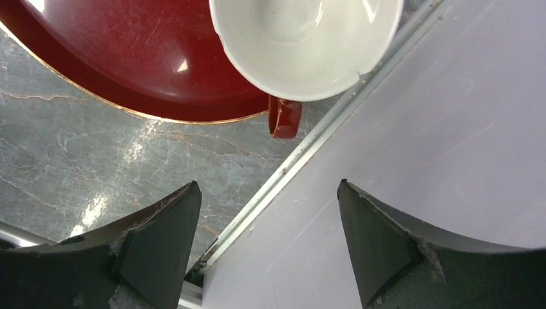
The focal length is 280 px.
Measured from the camera, the farther of pixel <254, 131> and pixel <394, 291> is pixel <254, 131>.
Out of pixel <205, 89> and pixel <257, 264>, closest to the camera is pixel <205, 89>.
The distance between the camera and pixel <216, 127> comes out to 265 millimetres.
